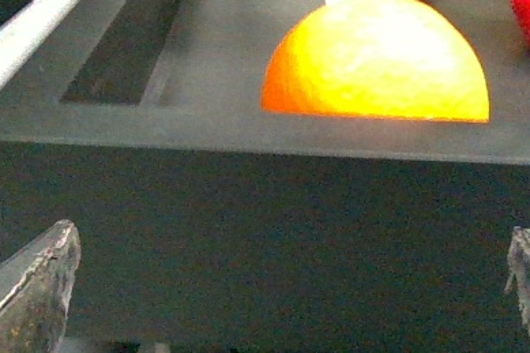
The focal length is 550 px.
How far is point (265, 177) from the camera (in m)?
0.16
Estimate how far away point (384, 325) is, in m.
0.19
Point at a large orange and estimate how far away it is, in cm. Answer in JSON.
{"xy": [375, 59], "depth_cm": 19.6}
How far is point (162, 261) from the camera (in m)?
0.18
